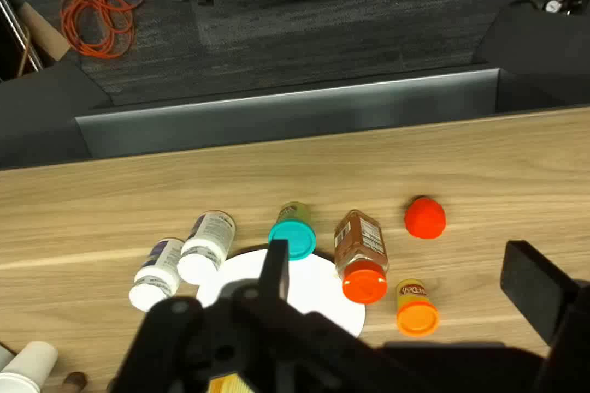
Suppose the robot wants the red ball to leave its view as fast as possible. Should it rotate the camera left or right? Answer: left
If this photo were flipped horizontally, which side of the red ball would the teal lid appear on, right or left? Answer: right
